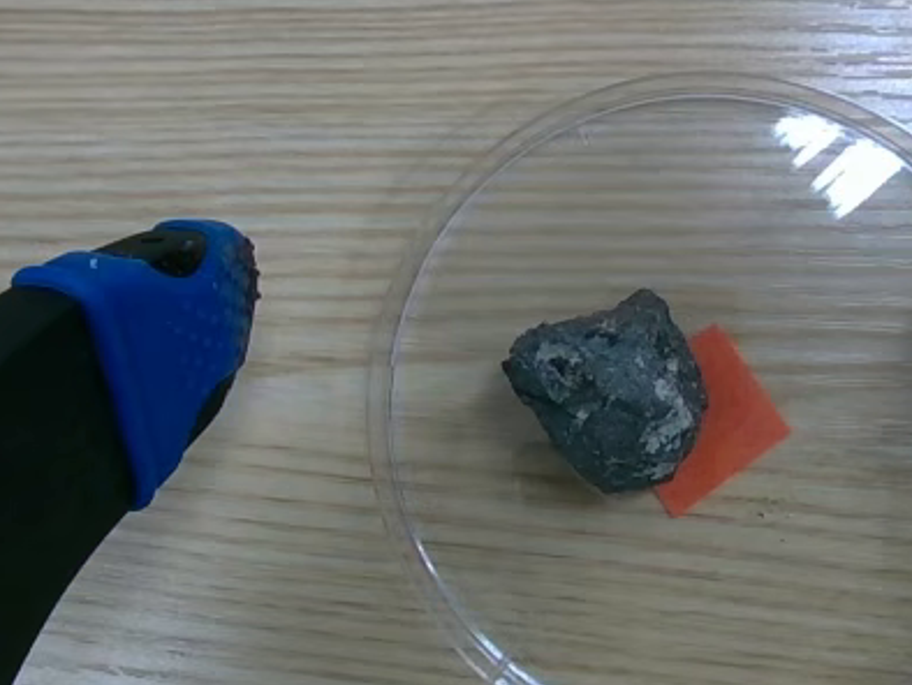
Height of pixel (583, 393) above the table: 18mm
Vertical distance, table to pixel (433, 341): 0mm
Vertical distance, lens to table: 134mm
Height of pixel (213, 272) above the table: 35mm
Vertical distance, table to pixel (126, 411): 48mm
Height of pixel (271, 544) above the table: 0mm
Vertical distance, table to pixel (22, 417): 63mm
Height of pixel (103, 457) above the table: 49mm
